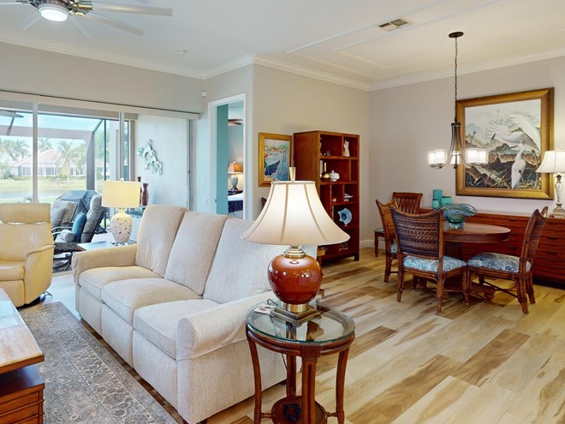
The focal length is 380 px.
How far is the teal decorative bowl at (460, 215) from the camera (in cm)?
390.6
